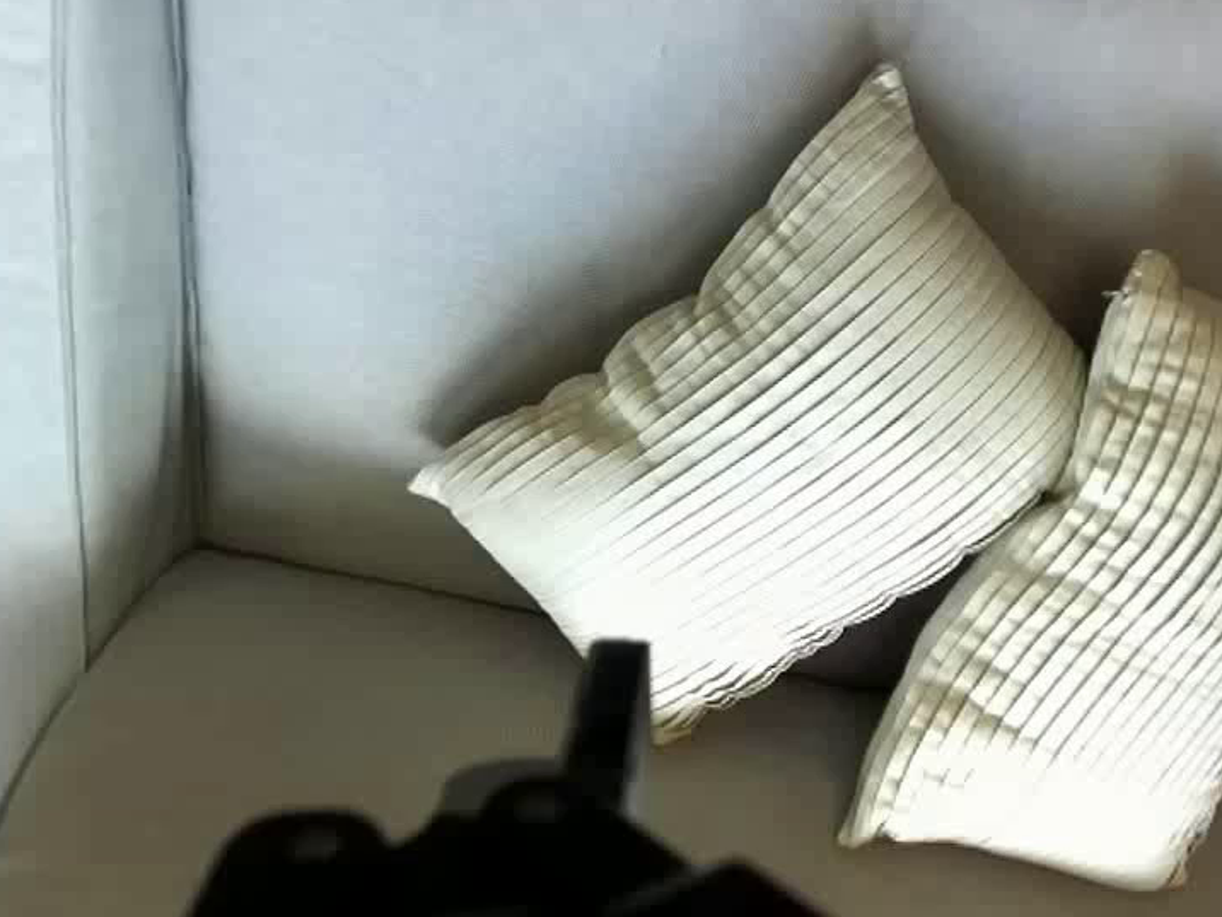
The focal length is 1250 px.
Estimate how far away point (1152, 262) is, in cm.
76.2
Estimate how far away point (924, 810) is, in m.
0.87
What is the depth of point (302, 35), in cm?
77.1
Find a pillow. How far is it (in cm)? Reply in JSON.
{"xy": [813, 434], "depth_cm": 75.9}
